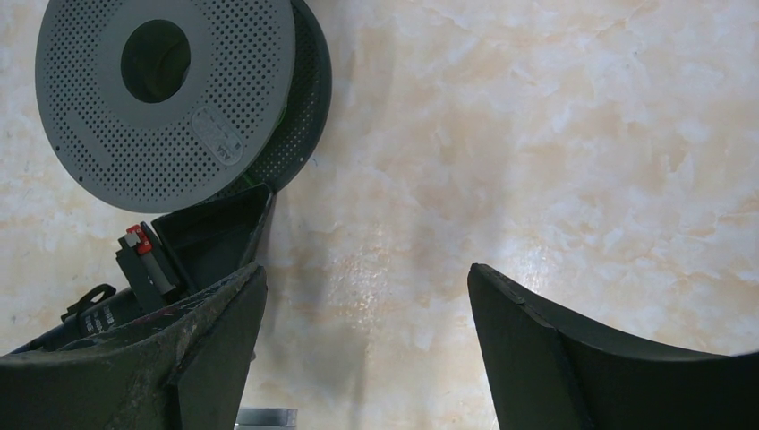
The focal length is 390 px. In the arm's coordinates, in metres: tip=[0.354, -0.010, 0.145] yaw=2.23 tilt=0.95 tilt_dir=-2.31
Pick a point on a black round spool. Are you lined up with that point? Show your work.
Black round spool: at (159, 134)
Going straight down, the gripper lands at: (414, 256)
Gap right in the image ≈ -0.156 m
Gap up in the image ≈ 0.079 m
Image right, in the arm's axes = (cos(yaw), sin(yaw)) = (cos(2.23), sin(2.23)) = (-0.612, 0.790)
Image up, in the arm's axes = (-sin(yaw), cos(yaw)) = (-0.790, -0.612)
Move = gap right × image right + gap up × image up = -0.156 × (-0.612, 0.790) + 0.079 × (-0.790, -0.612) = (0.033, -0.172) m
New position = tip + move = (0.354, -0.010) + (0.033, -0.172) = (0.387, -0.182) m
Length of the move = √(0.033² + (-0.172)²) = 0.175 m
Lined up (within 0.02 m)? 0.175 ≥ 0.02, so no
